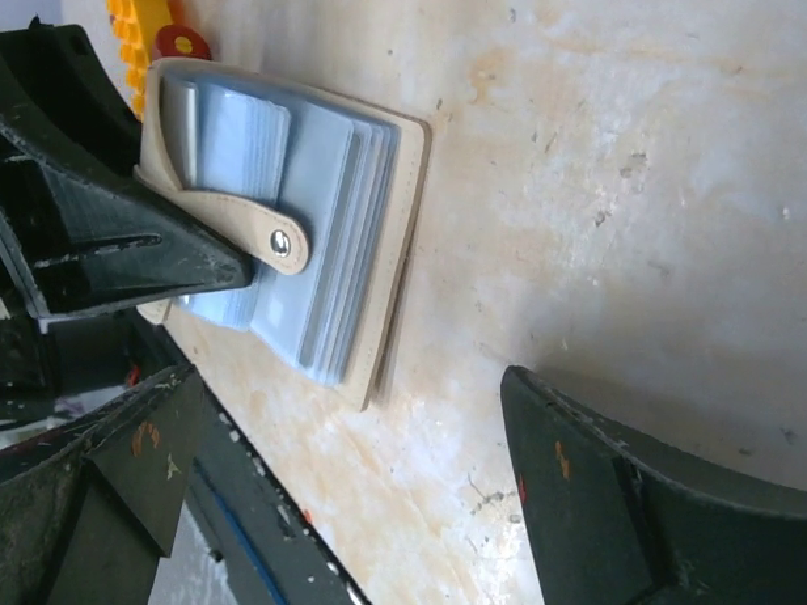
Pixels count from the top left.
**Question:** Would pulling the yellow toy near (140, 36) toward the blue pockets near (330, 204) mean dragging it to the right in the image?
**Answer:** yes

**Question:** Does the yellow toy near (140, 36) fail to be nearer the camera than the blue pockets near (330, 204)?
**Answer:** yes

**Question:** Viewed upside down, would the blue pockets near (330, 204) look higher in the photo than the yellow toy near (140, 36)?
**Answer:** yes

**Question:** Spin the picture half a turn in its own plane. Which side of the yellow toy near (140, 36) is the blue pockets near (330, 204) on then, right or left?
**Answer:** left

